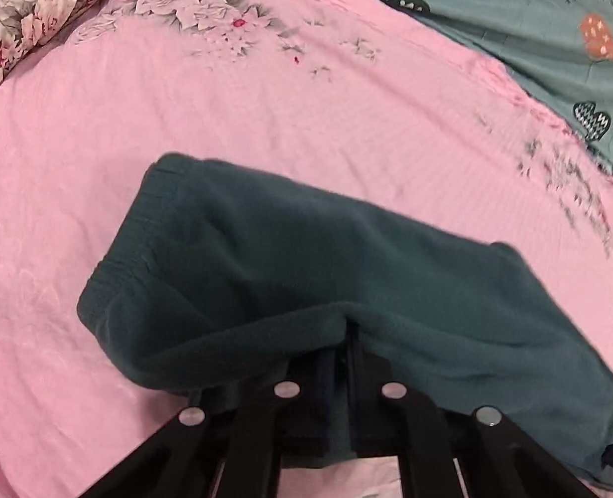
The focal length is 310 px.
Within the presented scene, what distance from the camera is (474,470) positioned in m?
0.049

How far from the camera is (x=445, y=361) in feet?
0.465

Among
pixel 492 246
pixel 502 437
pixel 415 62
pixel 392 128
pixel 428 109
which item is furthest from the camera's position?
pixel 415 62

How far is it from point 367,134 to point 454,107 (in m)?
0.161

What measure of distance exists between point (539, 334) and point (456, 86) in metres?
0.329

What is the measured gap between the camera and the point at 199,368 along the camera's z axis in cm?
10.7

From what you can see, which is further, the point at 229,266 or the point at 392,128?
the point at 392,128

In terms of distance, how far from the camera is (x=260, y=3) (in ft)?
0.928

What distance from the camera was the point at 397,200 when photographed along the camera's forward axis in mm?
210

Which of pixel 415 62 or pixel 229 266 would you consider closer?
pixel 229 266

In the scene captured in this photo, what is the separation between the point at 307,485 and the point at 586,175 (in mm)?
691

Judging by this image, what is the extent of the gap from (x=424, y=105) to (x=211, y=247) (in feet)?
0.877

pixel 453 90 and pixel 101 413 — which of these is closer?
pixel 101 413

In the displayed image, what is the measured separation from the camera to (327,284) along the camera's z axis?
0.152 meters

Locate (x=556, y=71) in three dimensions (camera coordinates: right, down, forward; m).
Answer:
(0.486, -0.363, 0.379)

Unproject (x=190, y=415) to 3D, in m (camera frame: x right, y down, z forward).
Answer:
(-0.030, 0.041, 0.066)

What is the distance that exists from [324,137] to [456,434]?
204 millimetres

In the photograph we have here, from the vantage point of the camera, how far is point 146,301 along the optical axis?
116mm

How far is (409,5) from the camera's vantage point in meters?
0.358

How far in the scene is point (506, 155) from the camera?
0.298m

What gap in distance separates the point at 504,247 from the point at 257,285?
0.613 ft

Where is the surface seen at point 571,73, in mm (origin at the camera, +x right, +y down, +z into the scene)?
(529, -370, 368)

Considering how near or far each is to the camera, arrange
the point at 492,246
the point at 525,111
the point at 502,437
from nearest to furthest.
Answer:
the point at 502,437
the point at 492,246
the point at 525,111
